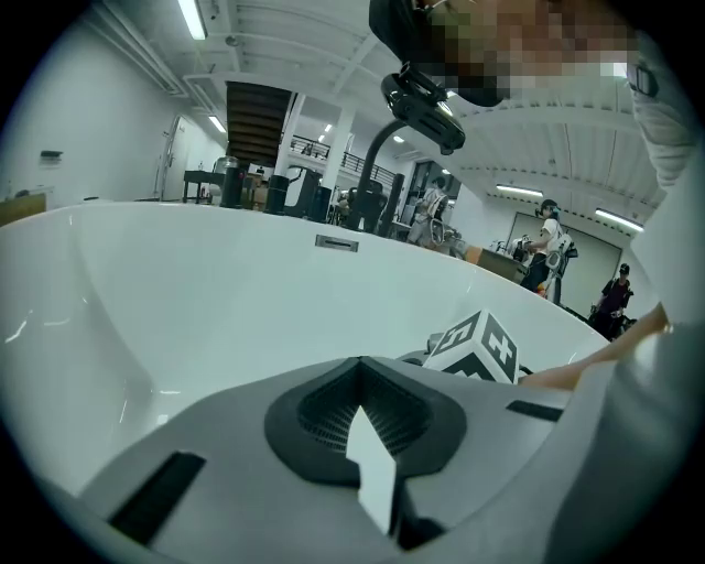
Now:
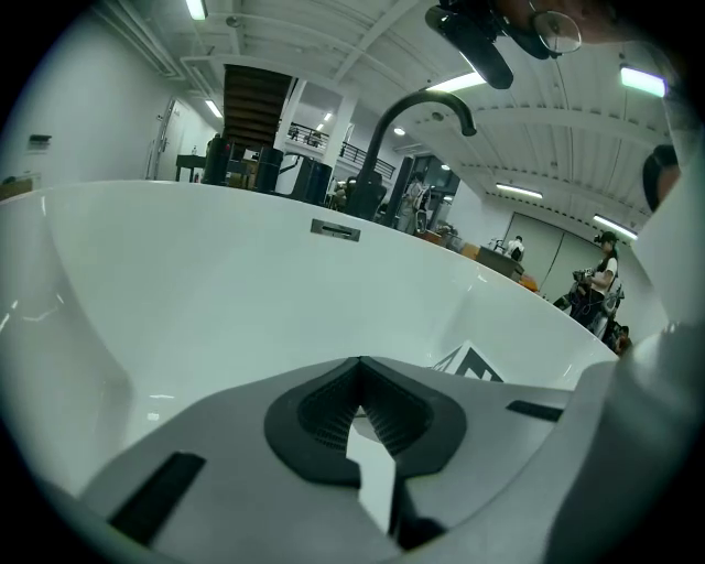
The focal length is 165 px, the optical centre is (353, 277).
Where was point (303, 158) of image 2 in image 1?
[306, 170]
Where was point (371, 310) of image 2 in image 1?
[372, 314]
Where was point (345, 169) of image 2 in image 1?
[347, 178]
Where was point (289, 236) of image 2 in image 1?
[296, 250]
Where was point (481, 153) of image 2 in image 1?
[480, 156]
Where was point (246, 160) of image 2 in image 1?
[251, 174]
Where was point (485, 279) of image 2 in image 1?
[482, 282]
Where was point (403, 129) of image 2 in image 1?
[402, 137]
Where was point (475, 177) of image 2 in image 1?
[475, 180]
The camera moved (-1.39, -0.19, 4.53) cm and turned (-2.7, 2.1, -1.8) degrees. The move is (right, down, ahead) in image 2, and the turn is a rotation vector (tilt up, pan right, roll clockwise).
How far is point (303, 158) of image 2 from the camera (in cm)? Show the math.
Match in image 1: (306, 170)
Lens distortion: too large to triangulate
Depth ≈ 257.2 cm
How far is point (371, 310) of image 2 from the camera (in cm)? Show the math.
Match in image 1: (372, 314)
Lens distortion: small
Without the rotation = (372, 314) rotated by (2.7, -2.1, 1.8) degrees = (365, 306)
Parallax in x = 365 − 371 = -6 px, too small to triangulate
Depth ≈ 45.2 cm
